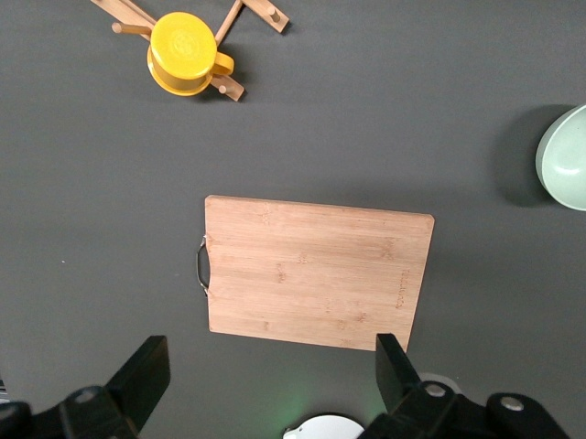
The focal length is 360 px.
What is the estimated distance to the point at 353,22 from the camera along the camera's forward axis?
435 millimetres

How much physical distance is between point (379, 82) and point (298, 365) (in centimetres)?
47.1

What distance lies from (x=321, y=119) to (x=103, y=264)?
0.428m

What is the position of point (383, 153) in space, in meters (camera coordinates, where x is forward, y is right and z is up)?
(0.485, 0.120, 0.096)

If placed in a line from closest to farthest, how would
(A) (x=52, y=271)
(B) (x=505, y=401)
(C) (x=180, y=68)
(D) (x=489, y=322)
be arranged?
(B) (x=505, y=401)
(C) (x=180, y=68)
(D) (x=489, y=322)
(A) (x=52, y=271)

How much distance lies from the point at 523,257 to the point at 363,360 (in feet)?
0.976

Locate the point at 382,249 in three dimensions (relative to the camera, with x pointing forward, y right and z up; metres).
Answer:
(0.518, 0.126, -0.038)

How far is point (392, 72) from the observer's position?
45.0 centimetres

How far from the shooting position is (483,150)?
47.1cm

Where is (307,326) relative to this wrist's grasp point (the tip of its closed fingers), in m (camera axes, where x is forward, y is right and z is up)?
(0.414, 0.029, -0.107)

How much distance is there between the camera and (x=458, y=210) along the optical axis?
0.502m

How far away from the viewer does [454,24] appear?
425mm

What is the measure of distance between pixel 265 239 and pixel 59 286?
387 millimetres

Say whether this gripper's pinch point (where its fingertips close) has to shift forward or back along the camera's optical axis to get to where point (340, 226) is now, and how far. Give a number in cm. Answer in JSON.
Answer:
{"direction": "forward", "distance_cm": 34.8}

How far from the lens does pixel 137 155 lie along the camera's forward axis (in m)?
0.520

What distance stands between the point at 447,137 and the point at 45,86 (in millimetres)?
562

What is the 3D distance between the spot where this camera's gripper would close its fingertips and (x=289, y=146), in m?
0.371

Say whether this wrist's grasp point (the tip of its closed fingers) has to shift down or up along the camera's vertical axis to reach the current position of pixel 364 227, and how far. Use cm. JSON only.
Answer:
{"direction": "up", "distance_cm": 5.7}

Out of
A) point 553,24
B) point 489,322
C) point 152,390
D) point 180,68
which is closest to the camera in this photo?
point 152,390

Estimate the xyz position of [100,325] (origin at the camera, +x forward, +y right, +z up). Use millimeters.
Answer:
(633, -352, -183)

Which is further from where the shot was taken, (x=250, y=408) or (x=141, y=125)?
(x=250, y=408)

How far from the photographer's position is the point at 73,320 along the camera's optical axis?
0.636 meters

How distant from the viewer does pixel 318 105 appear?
47.2cm

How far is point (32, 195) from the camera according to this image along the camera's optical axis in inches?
21.98

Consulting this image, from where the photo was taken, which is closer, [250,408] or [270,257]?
[270,257]

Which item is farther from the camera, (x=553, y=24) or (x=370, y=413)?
(x=370, y=413)

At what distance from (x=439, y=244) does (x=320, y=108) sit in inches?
10.35
